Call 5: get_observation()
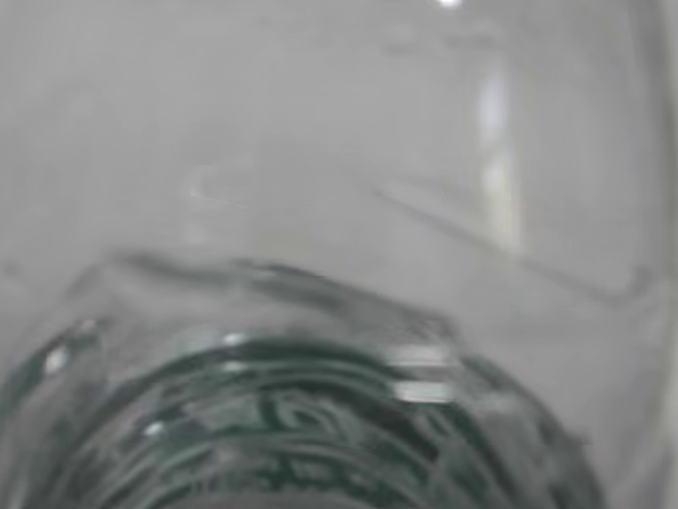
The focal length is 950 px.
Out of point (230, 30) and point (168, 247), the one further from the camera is point (230, 30).
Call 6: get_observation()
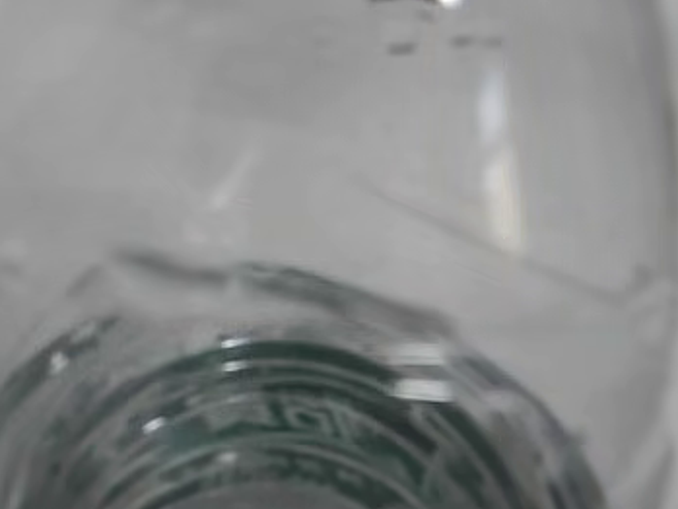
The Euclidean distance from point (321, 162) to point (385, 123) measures 3.4 cm.
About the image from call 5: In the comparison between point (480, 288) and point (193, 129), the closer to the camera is point (480, 288).
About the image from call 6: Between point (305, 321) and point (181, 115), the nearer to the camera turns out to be point (305, 321).
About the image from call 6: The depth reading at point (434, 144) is 30.6 cm.
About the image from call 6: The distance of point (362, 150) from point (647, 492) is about 13.7 cm.
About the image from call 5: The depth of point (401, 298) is 24.3 cm.
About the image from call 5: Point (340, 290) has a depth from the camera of 24.2 cm.
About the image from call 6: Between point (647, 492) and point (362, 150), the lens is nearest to point (647, 492).
